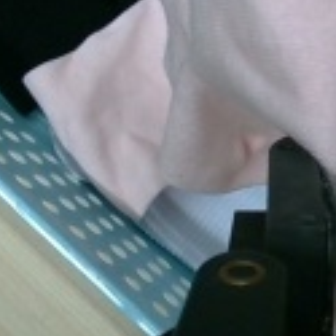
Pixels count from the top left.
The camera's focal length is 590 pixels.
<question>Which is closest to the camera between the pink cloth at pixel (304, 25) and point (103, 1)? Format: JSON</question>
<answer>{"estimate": "pink cloth at pixel (304, 25)"}</answer>
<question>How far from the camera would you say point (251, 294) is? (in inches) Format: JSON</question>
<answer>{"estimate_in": 2.7}</answer>
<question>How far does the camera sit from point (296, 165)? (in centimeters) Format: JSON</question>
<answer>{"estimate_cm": 9.6}</answer>
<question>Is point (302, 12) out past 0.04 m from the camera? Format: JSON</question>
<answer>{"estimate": true}</answer>
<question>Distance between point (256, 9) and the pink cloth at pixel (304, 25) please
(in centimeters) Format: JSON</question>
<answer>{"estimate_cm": 0.8}</answer>
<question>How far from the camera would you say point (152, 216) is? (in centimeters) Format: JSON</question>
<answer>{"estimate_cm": 29.4}</answer>
